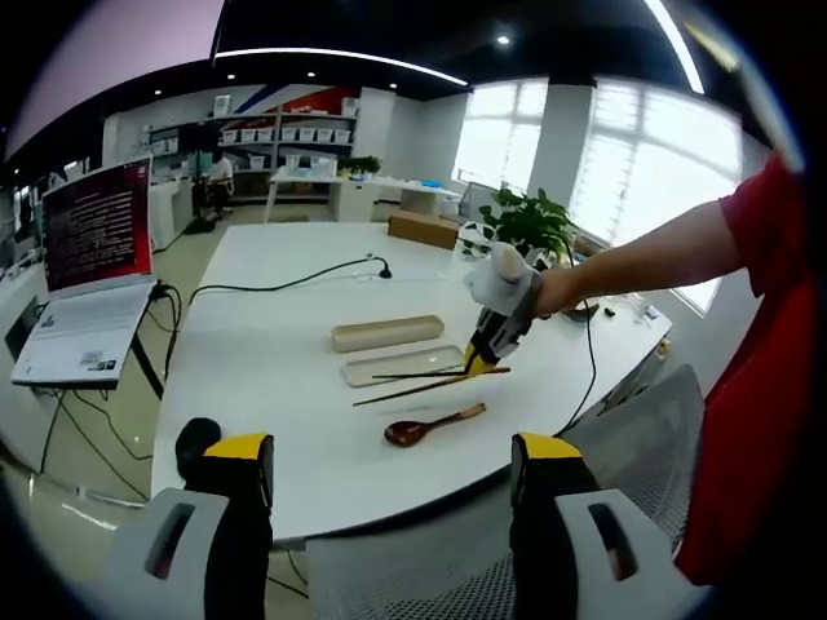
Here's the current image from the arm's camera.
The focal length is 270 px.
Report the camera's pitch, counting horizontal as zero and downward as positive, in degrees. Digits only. 31
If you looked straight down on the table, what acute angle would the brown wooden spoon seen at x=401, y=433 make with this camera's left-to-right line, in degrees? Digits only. 23
